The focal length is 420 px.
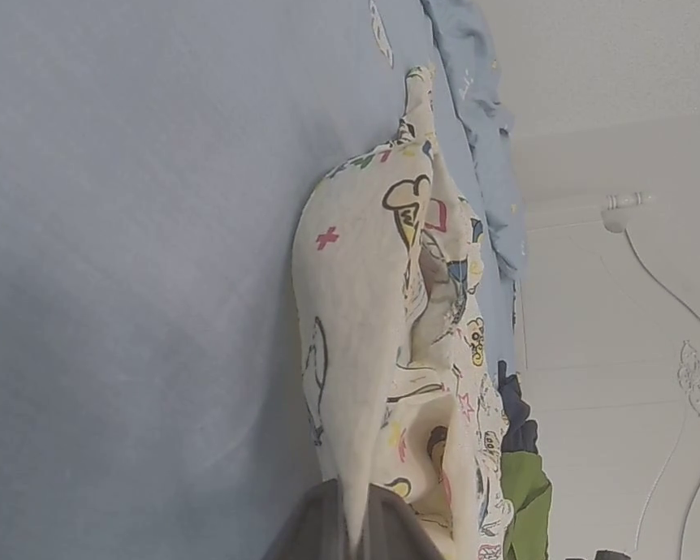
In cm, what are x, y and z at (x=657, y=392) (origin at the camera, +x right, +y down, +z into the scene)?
(88.9, 33.1, 103.3)

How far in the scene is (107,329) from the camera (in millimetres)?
69

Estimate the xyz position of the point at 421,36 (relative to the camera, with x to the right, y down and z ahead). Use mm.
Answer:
(80, -272, 424)

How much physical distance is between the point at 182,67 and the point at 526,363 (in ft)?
4.414

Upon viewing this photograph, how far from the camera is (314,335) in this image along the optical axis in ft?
0.353

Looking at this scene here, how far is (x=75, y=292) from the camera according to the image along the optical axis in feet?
0.209

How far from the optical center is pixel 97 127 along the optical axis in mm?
69

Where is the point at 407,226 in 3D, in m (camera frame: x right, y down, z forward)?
(0.015, -0.014, 0.109)

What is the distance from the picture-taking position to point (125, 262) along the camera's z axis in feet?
0.241

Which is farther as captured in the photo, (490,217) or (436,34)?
(490,217)

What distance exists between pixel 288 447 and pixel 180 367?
0.155 ft

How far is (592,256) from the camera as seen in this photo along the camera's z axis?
4.433 ft

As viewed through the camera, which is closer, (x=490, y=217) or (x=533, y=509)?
(x=533, y=509)

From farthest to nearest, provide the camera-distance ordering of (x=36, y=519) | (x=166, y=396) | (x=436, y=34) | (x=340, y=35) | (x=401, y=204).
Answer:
(x=436, y=34), (x=340, y=35), (x=401, y=204), (x=166, y=396), (x=36, y=519)

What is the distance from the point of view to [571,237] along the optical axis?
4.684 feet

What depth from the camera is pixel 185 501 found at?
0.257ft

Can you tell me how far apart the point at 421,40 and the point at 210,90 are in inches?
15.85

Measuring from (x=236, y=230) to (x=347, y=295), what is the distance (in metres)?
0.033

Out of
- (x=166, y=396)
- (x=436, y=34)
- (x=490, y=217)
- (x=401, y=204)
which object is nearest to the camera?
(x=166, y=396)

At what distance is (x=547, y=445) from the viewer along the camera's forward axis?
1.102 metres

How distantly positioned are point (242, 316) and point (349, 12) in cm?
19.5

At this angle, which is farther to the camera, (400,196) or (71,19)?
(400,196)

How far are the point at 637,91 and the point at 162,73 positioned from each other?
2085 mm
